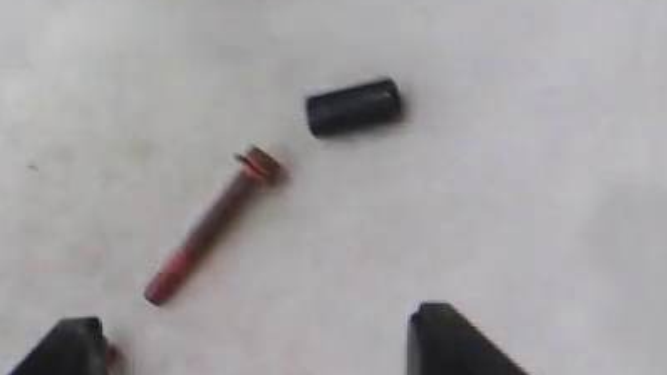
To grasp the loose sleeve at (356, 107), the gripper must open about two centimetres.
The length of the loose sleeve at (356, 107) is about four centimetres.
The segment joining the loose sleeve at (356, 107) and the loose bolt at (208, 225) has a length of eight centimetres.
